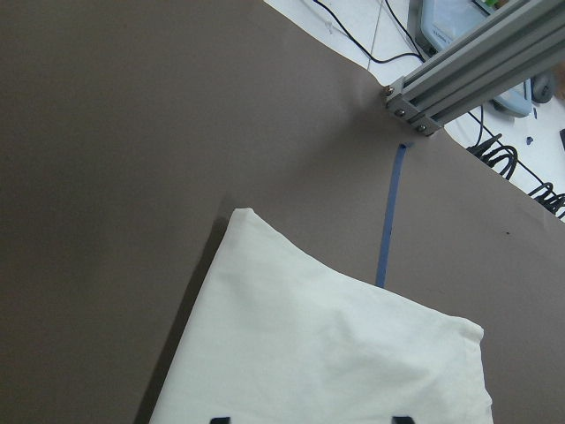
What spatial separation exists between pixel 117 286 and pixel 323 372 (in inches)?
6.34

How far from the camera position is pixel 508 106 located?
2.515 ft

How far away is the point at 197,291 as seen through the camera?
0.276 meters

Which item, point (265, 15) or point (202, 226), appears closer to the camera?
point (202, 226)

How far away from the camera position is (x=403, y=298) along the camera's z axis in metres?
0.373

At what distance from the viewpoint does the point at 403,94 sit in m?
0.415

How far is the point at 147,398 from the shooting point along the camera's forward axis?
0.242 meters

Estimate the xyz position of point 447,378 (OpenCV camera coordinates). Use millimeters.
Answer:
(149, 149, 372)

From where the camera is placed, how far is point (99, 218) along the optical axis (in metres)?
0.257

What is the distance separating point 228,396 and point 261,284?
0.255ft

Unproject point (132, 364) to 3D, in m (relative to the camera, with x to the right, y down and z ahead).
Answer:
(-0.089, 0.089, 0.243)

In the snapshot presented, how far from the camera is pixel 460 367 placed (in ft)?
1.266

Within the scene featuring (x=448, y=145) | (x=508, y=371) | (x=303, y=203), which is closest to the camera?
(x=303, y=203)

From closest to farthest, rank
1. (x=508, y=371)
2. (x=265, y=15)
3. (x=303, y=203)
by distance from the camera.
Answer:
(x=303, y=203)
(x=265, y=15)
(x=508, y=371)

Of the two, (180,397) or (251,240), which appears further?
(251,240)

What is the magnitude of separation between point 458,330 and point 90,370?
1.071 feet

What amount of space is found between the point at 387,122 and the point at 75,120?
298 millimetres

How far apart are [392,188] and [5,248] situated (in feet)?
1.057

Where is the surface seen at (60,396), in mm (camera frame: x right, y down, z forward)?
(-120, 98, 220)

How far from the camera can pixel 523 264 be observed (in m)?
0.493

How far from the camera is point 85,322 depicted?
23.6 centimetres

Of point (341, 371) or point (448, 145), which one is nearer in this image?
point (341, 371)

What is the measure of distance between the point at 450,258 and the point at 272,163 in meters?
0.219
